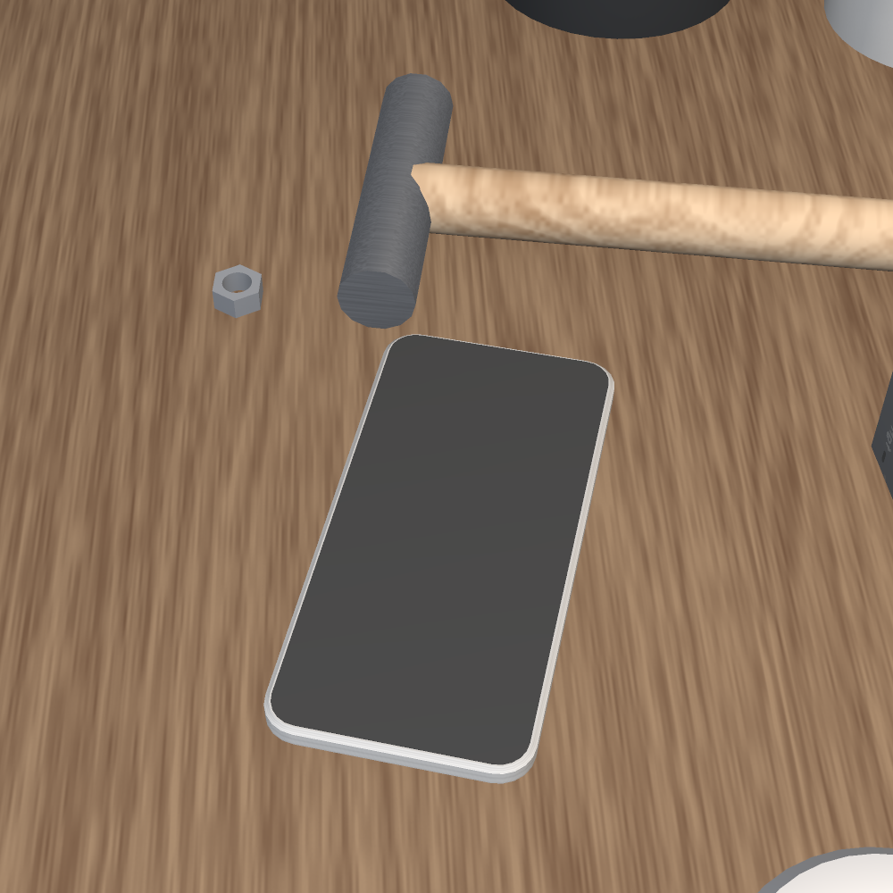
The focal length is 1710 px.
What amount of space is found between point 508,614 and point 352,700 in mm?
54

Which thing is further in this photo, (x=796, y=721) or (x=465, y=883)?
(x=796, y=721)

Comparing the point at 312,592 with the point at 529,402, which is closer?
the point at 312,592

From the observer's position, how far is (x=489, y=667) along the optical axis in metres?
0.486

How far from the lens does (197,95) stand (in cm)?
67.6

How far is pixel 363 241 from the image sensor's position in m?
0.582

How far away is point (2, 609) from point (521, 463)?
0.164m

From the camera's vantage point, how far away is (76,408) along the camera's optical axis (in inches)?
22.18

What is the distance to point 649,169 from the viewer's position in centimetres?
64.7

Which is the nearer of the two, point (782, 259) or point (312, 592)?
point (312, 592)

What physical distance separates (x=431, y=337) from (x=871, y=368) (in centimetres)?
14.9

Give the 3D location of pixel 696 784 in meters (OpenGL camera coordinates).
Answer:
(0.069, -0.093, -0.471)

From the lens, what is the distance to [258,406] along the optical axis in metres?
0.564

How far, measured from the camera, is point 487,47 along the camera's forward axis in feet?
2.290

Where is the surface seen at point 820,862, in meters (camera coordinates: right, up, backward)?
(0.091, -0.102, -0.418)

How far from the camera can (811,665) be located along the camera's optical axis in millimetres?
497

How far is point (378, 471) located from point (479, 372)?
0.054 m
